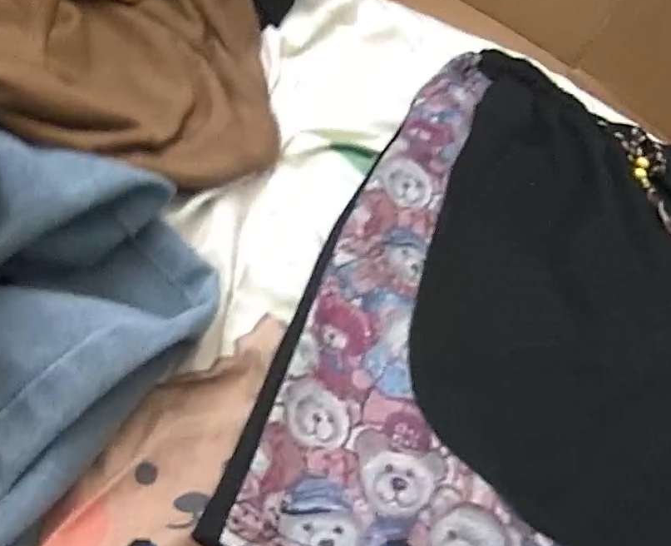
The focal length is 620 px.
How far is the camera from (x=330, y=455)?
27.0 centimetres

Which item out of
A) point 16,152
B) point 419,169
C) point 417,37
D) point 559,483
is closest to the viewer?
point 16,152

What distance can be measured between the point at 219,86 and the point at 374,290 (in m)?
0.170

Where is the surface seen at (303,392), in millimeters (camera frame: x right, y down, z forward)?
(-15, 56, 287)

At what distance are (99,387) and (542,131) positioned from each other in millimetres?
412

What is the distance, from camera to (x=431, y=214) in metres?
0.389

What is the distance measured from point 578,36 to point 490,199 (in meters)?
0.405

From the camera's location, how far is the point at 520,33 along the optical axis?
0.707 metres

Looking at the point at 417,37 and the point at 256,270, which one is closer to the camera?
the point at 256,270

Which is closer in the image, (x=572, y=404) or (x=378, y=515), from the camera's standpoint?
(x=378, y=515)

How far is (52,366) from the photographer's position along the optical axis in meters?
0.233

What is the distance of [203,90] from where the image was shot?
15.02 inches

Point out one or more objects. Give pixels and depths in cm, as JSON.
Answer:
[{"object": "teddy-bear print cloth", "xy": [357, 438], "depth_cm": 28.1}]

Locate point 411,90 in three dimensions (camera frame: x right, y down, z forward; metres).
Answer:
(0.064, -0.153, 0.496)

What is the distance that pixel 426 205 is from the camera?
15.44 inches

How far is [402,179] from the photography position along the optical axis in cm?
39.9

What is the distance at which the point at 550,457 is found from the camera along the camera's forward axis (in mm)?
312

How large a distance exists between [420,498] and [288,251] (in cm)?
15.8
